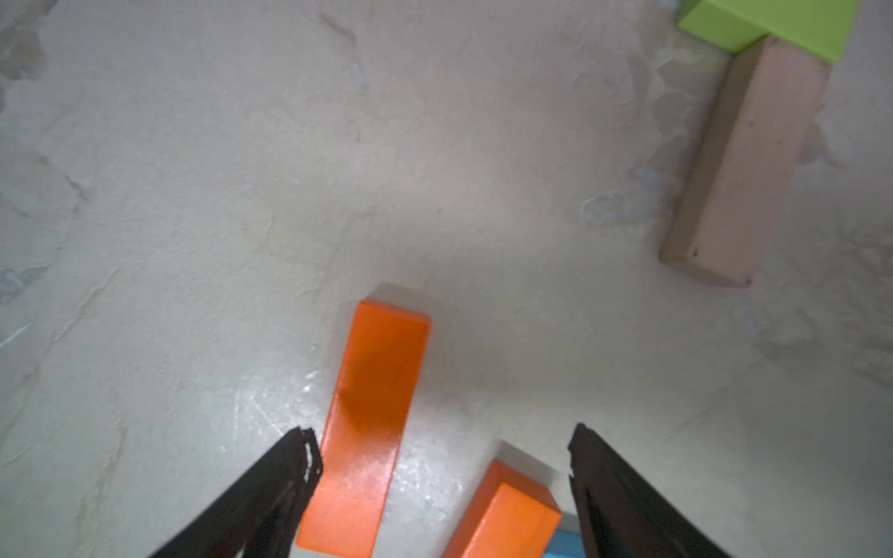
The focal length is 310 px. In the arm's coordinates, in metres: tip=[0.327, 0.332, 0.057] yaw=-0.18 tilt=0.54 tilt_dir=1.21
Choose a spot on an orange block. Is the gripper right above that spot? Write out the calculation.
Orange block: at (389, 332)
Going straight down, the gripper lands at: (434, 411)
Gap right in the image ≈ -0.018 m
Gap up in the image ≈ 0.033 m
Image right, in the arm's axes = (cos(yaw), sin(yaw)) = (cos(-0.18), sin(-0.18)) = (0.984, -0.179)
Image up, in the arm's axes = (-sin(yaw), cos(yaw)) = (0.179, 0.984)
Move = gap right × image right + gap up × image up = -0.018 × (0.984, -0.179) + 0.033 × (0.179, 0.984) = (-0.012, 0.036) m
Goal = tip + move = (0.327, 0.332) + (-0.012, 0.036) = (0.315, 0.368) m
Distance to move = √((-0.012)² + 0.036²) = 0.038 m
Lined up (within 0.02 m)? 0.038 ≥ 0.02, so no
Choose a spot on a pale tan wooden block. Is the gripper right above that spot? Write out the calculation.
Pale tan wooden block: at (717, 241)
Going straight down, the gripper lands at: (434, 411)
Gap right in the image ≈ 0.109 m
Gap up in the image ≈ 0.067 m
Image right, in the arm's axes = (cos(yaw), sin(yaw)) = (cos(-0.18), sin(-0.18)) = (0.984, -0.179)
Image up, in the arm's axes = (-sin(yaw), cos(yaw)) = (0.179, 0.984)
Move = gap right × image right + gap up × image up = 0.109 × (0.984, -0.179) + 0.067 × (0.179, 0.984) = (0.119, 0.046) m
Goal = tip + move = (0.327, 0.332) + (0.119, 0.046) = (0.446, 0.378) m
Distance to move = √(0.119² + 0.046²) = 0.128 m
Lined up (within 0.02 m)? 0.128 ≥ 0.02, so no
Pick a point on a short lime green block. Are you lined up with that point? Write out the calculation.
Short lime green block: at (745, 24)
Going straight down, the gripper lands at: (434, 411)
Gap right in the image ≈ 0.120 m
Gap up in the image ≈ 0.146 m
Image right, in the arm's axes = (cos(yaw), sin(yaw)) = (cos(-0.18), sin(-0.18)) = (0.984, -0.179)
Image up, in the arm's axes = (-sin(yaw), cos(yaw)) = (0.179, 0.984)
Move = gap right × image right + gap up × image up = 0.120 × (0.984, -0.179) + 0.146 × (0.179, 0.984) = (0.144, 0.122) m
Goal = tip + move = (0.327, 0.332) + (0.144, 0.122) = (0.471, 0.454) m
Distance to move = √(0.144² + 0.122²) = 0.189 m
Lined up (within 0.02 m)? 0.189 ≥ 0.02, so no
